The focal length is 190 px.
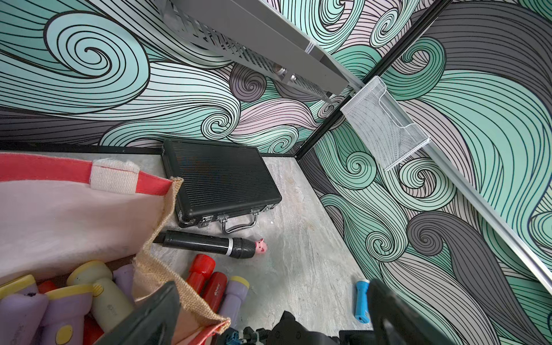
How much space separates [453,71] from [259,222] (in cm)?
71.9

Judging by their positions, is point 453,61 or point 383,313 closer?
point 383,313

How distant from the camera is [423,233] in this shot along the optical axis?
65.8 centimetres

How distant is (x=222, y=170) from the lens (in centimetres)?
51.4

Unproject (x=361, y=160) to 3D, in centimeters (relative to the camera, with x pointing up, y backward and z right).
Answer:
(5.7, -77.6, 35.9)

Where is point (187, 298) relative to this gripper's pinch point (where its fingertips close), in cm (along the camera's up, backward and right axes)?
(-5.1, -7.6, -7.5)

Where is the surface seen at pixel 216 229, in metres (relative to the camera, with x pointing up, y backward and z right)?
(-0.124, -0.480, -0.139)

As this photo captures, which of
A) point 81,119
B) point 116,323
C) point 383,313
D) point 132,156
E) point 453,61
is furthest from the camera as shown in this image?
point 453,61

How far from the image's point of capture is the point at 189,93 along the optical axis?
466 millimetres

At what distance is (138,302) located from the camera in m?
0.22

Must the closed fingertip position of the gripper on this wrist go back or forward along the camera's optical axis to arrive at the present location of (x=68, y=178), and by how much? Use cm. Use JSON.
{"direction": "forward", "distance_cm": 8.7}

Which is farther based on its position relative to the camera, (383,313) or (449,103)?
(449,103)

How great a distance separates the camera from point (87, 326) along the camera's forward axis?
251 millimetres

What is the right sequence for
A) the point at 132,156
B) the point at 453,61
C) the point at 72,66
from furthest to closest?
the point at 453,61
the point at 132,156
the point at 72,66

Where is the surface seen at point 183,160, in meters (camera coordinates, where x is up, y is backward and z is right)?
(0.034, -0.461, -0.211)

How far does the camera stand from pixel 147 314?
0.07 m

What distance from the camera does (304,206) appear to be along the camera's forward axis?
29.34 inches

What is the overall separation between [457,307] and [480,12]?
817 mm

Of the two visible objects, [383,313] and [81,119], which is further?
[81,119]

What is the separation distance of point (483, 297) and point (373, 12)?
830 mm

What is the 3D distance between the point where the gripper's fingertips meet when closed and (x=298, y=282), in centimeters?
49.7

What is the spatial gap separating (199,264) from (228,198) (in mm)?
149

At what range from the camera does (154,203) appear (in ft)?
0.75

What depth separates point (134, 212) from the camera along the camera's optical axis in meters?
0.24

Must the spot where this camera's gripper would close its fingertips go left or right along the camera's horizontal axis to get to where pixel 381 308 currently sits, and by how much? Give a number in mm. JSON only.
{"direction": "right", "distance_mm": 46}

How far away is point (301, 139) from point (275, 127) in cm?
19.7

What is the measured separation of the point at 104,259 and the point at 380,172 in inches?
31.98
